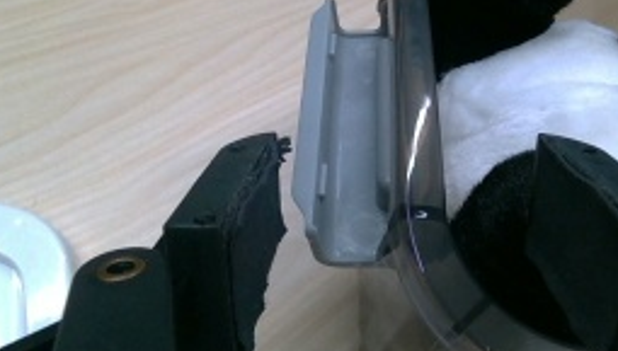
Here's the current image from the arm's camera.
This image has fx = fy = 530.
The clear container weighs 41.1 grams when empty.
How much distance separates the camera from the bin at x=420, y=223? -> about 0.105 m
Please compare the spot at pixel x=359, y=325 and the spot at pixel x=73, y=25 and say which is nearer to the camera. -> the spot at pixel x=359, y=325
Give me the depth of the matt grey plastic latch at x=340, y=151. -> about 0.142 m
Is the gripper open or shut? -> Open
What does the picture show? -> A black gripper's two jaws are on either side of a grey plastic clip on the edge of a clear container holding black and white fuzzy material.
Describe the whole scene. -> A clear plastic container with a grey plastic piece on its side stands on a light wood-grain surface, with soft black and white material inside. Two black gripper jaws reach in from the left and right. Part of a white object is visible at the left edge.
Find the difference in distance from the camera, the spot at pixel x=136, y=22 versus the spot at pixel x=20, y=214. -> about 0.089 m
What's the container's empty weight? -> 41.1 grams
